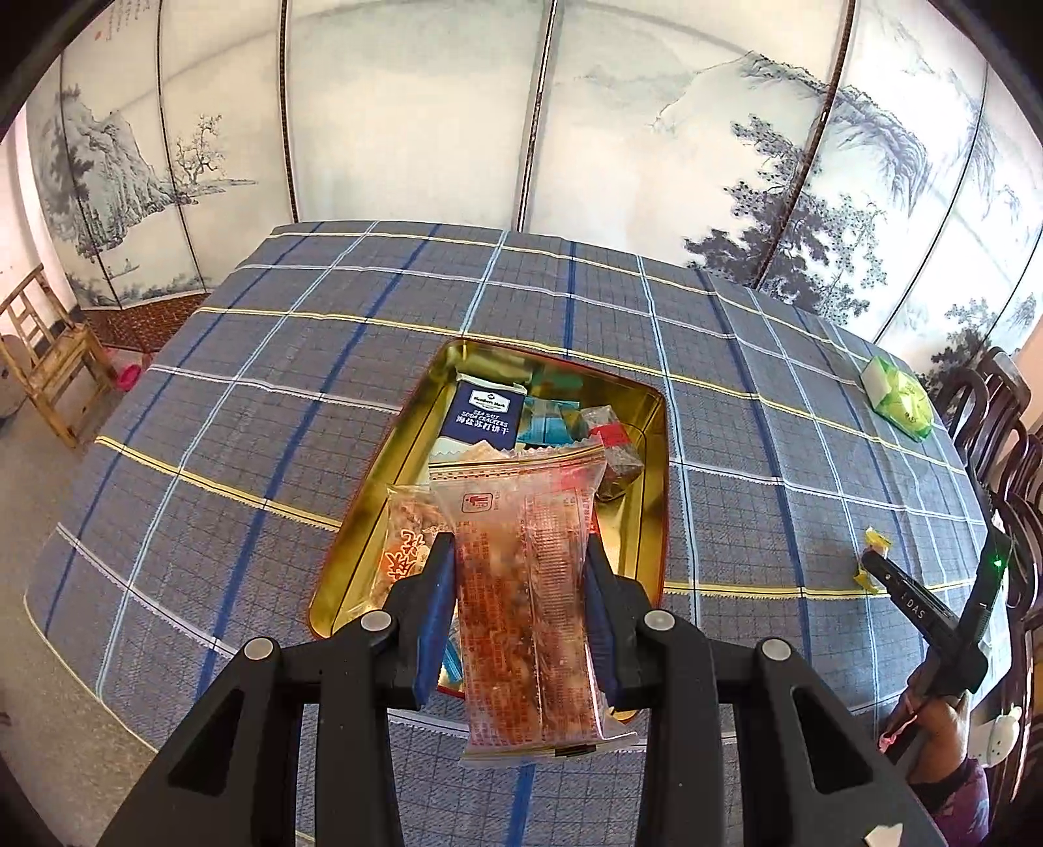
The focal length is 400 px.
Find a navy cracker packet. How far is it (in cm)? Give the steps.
Pixel: (486, 417)
Opposite edges: (448, 412), (518, 426)
Span in pixels = sqrt((518 - 448)^2 + (426 - 412)^2) = 71 px
Physical span ≈ 5.3 cm
Distance from the camera = focal length * physical span / span in pixels = 400 * 5.3 / 71 = 29.9 cm
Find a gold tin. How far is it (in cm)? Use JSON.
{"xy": [656, 470], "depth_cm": 27.2}
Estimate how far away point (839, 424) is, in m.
0.387
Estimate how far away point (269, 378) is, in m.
0.319
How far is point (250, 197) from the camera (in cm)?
64.3
